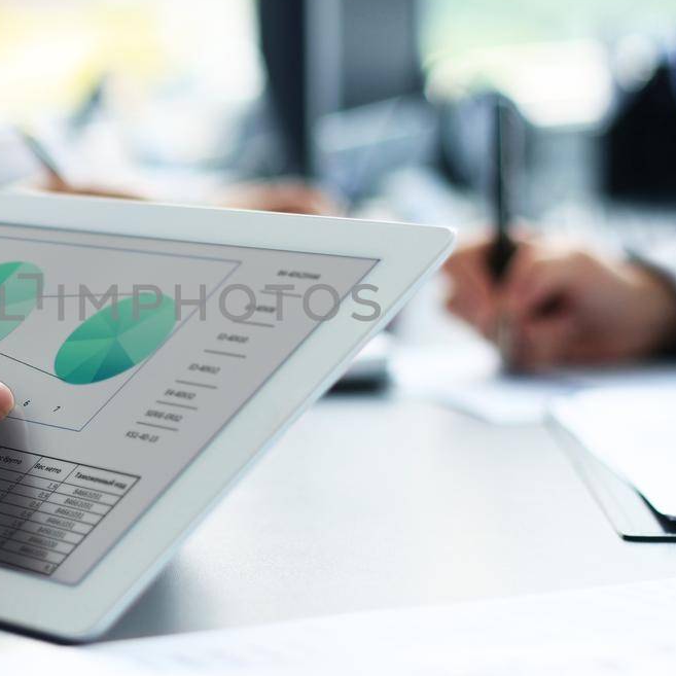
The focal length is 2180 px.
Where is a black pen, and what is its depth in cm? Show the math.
Pixel: (502, 209)
Edge pixels: (502, 94), (502, 357)
Apparent span = 357 - 94 = 263 px
True span ≈ 14.2 cm
Depth = focal length * true span / apparent span = 2180 * 14.2 / 263 = 117.7 cm
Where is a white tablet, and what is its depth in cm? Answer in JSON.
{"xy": [119, 380], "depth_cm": 77.1}
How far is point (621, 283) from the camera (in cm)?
111.9
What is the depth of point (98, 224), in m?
0.84
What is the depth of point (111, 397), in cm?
76.6
